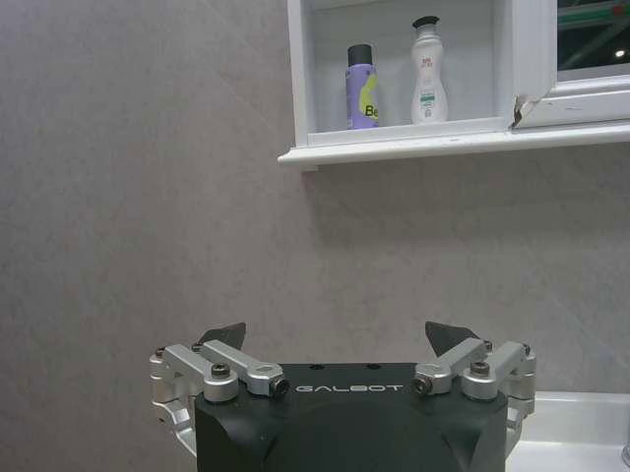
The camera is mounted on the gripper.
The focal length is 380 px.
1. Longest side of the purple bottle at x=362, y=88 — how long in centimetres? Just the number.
11.2
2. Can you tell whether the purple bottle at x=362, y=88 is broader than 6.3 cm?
No
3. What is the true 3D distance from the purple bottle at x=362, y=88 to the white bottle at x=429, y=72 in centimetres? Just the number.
9.0
